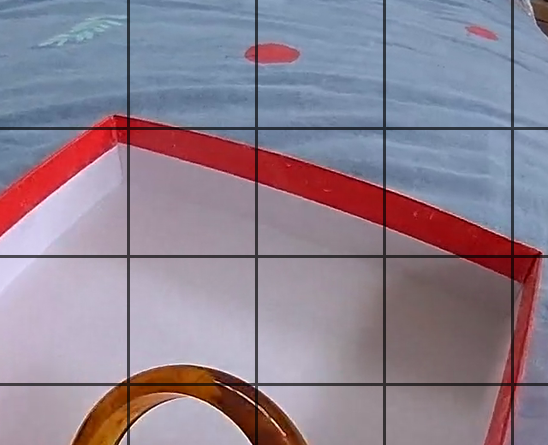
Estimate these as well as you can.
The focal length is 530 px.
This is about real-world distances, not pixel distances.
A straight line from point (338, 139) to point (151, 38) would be 24.4 cm long.
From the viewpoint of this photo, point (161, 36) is 46.3 cm away.
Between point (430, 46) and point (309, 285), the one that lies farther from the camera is point (430, 46).
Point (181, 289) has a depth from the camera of 21.3 cm.
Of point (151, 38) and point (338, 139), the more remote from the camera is point (151, 38).
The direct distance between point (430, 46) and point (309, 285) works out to 37.9 cm.
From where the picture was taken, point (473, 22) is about 62.3 cm away.
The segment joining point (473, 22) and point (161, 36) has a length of 40.0 cm.
